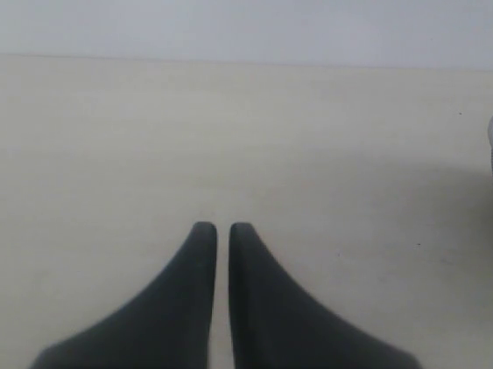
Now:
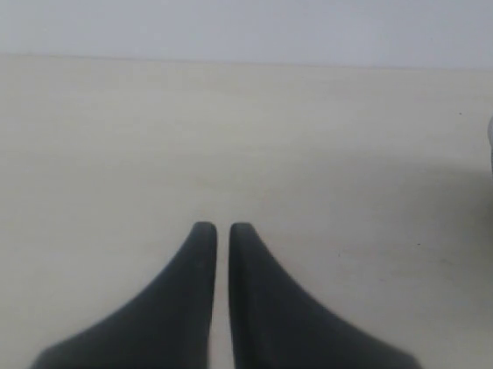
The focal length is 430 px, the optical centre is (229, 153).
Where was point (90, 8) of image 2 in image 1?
[90, 8]
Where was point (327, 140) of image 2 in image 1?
[326, 140]
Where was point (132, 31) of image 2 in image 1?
[132, 31]
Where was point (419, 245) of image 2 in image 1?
[418, 245]
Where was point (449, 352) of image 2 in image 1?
[449, 352]
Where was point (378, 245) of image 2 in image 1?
[378, 245]
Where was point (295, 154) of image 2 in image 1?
[295, 154]
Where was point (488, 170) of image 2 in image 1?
[488, 170]
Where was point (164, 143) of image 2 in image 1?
[163, 143]
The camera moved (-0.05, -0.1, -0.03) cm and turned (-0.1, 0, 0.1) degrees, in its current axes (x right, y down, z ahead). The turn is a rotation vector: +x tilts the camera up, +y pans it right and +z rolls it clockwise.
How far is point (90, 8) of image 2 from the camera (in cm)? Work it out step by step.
In image 1: (90, 8)
Lens distortion: small
Corrected for the turn = (90, 8) rotated by (0.1, 0, -0.1) degrees = (90, 7)
Parallax in y = 7 - 8 = -1 px, too small to triangulate
Depth ≈ 65.0 cm
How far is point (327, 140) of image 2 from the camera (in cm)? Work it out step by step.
In image 1: (326, 140)
Lens distortion: small
Corrected for the turn = (326, 140) rotated by (0.1, 0, -0.1) degrees = (326, 139)
Parallax in x = 326 - 327 = -1 px, too small to triangulate
Depth ≈ 49.2 cm
